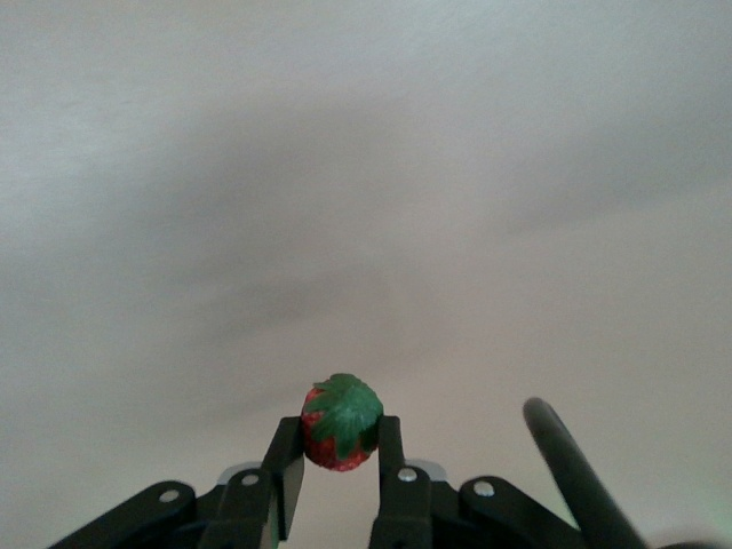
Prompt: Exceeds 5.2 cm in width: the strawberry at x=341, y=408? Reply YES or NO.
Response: NO

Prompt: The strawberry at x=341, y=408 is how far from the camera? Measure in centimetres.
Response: ~14.5 cm

